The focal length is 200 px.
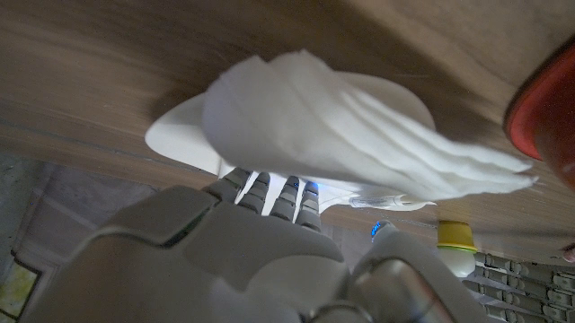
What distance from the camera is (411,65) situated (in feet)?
0.28

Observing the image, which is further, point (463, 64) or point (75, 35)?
point (75, 35)

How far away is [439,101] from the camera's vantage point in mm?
102

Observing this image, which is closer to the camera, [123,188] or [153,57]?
[153,57]

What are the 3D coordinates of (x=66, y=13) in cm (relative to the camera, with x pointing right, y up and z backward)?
(-10.7, 6.8, -9.6)

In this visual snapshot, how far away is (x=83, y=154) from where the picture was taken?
0.34 metres

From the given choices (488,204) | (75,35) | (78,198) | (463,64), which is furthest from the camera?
(78,198)

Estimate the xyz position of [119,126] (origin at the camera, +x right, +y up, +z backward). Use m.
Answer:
(-0.176, 0.040, -0.204)

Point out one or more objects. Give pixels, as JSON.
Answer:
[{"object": "cloth", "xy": [359, 135]}]

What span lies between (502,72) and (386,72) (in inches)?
1.74

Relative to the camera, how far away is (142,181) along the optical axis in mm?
476

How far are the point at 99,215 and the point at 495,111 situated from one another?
666 mm

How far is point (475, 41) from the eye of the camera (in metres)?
0.07

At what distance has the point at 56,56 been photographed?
12.4 cm

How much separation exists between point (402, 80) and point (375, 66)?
0.049 ft

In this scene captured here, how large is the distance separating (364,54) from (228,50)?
6.4 cm

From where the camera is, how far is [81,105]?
0.18 metres

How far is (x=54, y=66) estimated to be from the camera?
0.441 ft
